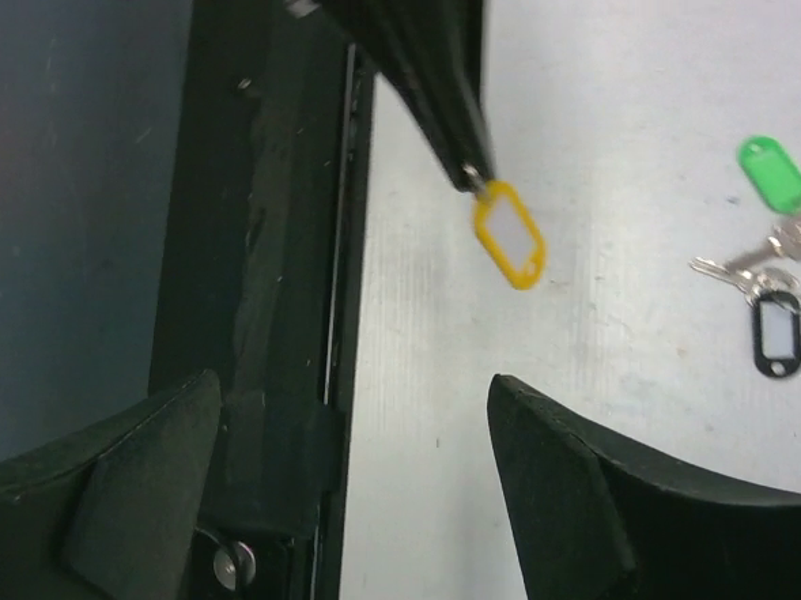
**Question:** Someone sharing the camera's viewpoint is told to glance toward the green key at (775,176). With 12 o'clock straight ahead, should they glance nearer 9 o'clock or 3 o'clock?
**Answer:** 3 o'clock

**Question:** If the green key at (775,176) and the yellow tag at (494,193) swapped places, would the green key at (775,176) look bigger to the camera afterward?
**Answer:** Yes

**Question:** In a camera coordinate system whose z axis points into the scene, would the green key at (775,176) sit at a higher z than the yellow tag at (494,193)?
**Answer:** Yes

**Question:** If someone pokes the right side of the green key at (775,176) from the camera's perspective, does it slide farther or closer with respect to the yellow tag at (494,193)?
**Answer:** Closer

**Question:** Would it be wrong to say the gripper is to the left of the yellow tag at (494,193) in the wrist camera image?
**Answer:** No

